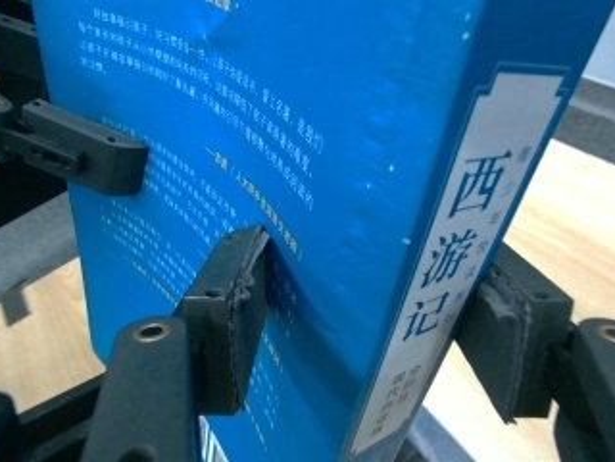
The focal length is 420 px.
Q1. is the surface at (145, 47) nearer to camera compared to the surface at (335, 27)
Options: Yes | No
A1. No

